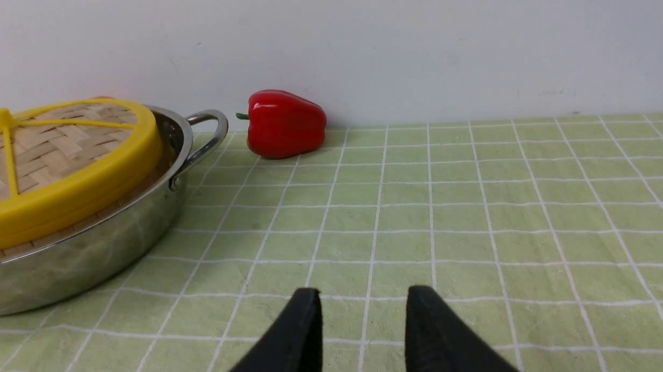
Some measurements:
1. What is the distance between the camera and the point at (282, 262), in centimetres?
39.7 centimetres
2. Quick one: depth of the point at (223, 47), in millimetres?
554 millimetres
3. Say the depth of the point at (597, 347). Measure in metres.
0.291 metres
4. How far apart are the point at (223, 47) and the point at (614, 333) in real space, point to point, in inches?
18.3 inches
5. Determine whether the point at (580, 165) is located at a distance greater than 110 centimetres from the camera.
no
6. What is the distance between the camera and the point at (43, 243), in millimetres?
340 millimetres
